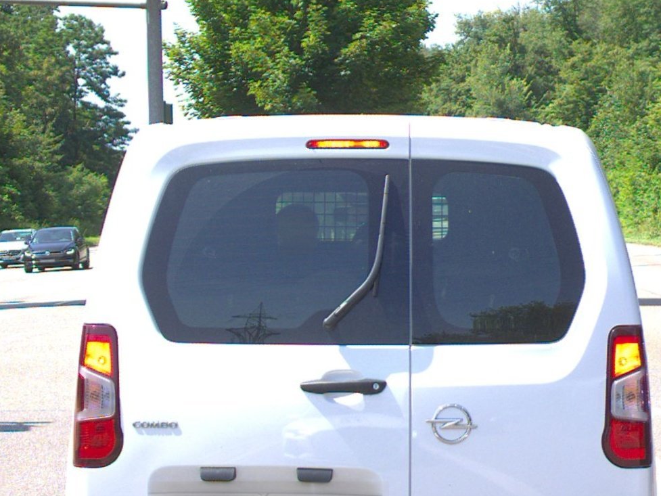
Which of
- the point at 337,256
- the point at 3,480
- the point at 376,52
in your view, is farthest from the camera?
the point at 376,52

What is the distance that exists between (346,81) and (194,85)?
351 centimetres

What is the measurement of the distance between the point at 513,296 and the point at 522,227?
145cm

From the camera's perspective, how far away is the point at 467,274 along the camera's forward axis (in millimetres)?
6645

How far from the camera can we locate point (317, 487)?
6.59 meters

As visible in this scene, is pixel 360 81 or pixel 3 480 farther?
pixel 360 81

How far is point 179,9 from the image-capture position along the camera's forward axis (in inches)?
1655

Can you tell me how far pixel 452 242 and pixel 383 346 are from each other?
0.38m

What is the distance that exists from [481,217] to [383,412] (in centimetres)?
185

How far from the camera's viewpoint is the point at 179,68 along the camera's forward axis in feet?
138

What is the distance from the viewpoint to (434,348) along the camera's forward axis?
6623mm

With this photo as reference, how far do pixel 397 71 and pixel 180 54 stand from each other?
30.4 feet

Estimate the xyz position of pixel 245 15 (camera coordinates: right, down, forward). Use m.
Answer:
(-1.83, -4.94, 49.68)

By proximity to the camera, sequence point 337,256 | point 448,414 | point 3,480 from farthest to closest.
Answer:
point 3,480 → point 337,256 → point 448,414

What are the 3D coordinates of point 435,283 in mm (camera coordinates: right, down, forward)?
(302, 100, 6663)

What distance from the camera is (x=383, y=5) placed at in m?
48.7

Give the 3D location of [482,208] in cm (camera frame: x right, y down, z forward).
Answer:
(53, -14, 808)

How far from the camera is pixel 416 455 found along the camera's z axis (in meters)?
6.56

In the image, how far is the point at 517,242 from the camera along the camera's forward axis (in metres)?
6.61

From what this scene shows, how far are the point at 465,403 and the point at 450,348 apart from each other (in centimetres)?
16

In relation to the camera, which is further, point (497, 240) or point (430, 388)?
point (497, 240)

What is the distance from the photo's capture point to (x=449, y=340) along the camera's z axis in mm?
6619

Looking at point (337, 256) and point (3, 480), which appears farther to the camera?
point (3, 480)
